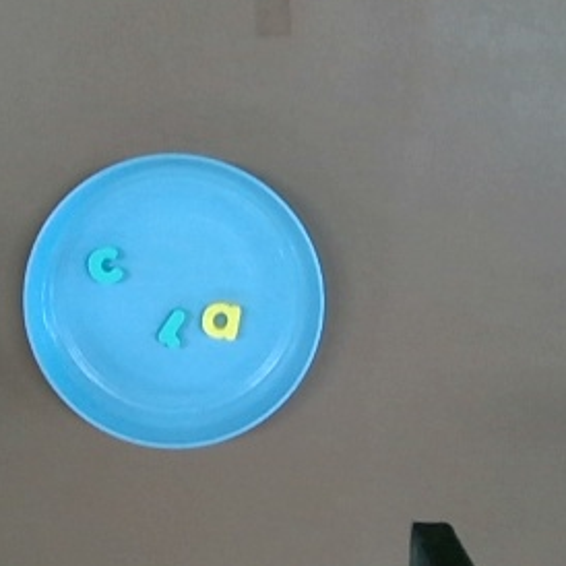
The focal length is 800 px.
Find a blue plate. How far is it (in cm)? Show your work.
Position in the image: (174, 284)
Endpoints: (23, 301), (323, 301)
Size in pixels = 323 - 23 = 300 px
Actual size ≈ 19.8 cm
Depth = focal length · actual size / size in pixels = 800 · 19.8 / 300 = 52.8 cm
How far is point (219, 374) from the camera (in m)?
0.555
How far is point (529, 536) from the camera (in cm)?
58.1
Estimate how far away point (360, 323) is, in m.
0.556
